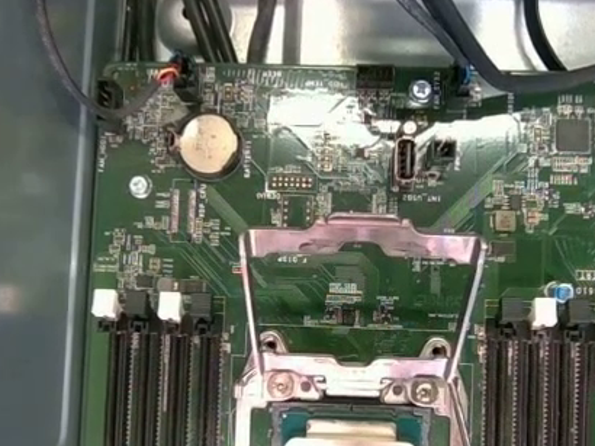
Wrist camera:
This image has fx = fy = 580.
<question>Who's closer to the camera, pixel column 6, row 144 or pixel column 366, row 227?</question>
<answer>Pixel column 6, row 144 is closer.</answer>
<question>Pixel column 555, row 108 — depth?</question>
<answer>7.7 in from the camera.</answer>
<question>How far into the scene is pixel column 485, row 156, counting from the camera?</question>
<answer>Looks like 7.7 in.</answer>
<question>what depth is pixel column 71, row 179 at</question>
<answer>About 7.6 in from the camera.</answer>
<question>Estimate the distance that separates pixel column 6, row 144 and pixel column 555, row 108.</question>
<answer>Best guess: 6.7 in.</answer>
